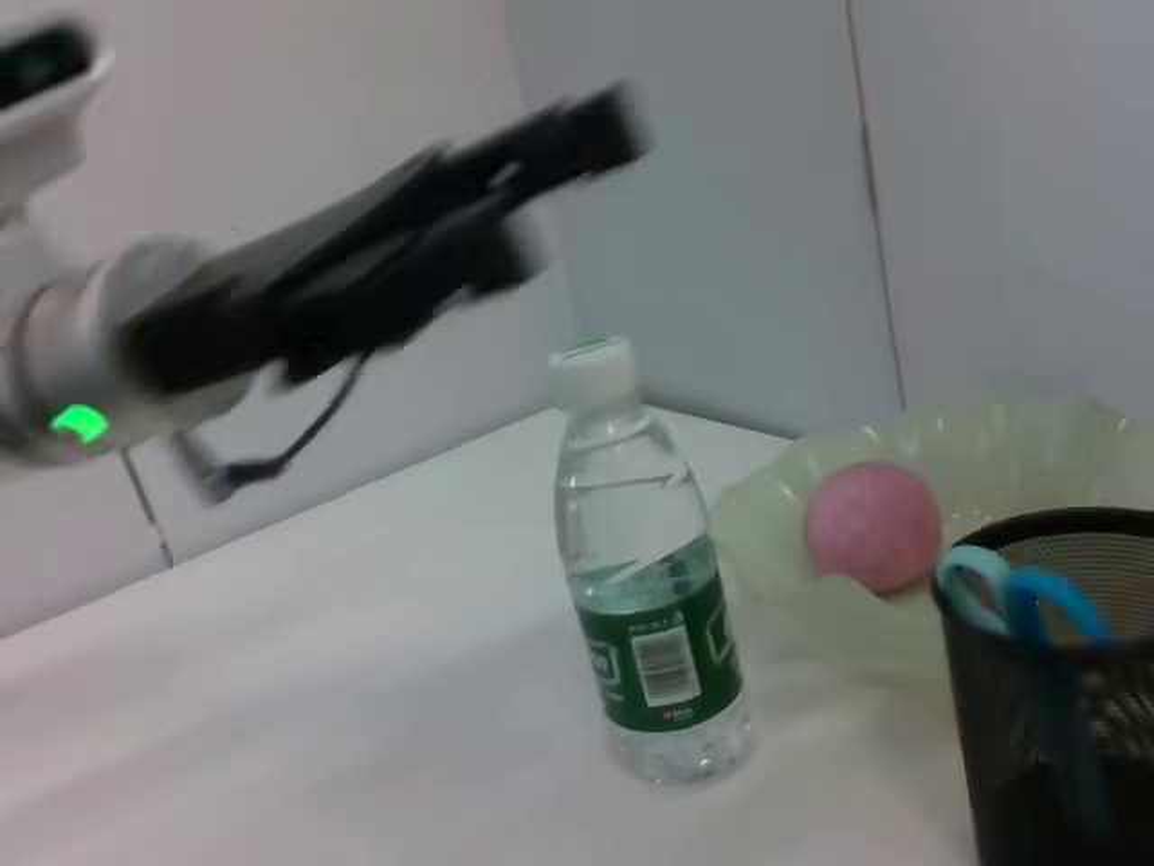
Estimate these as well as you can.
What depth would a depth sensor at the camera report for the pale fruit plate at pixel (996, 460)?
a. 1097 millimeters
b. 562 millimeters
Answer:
b. 562 millimeters
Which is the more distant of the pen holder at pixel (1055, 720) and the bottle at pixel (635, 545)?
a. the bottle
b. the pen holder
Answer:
a. the bottle
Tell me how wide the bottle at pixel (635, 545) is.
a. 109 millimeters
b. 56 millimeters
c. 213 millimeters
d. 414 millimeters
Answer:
b. 56 millimeters
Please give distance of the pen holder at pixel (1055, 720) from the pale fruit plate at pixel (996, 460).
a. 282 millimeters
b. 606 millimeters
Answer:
a. 282 millimeters
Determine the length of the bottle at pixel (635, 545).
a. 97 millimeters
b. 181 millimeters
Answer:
b. 181 millimeters
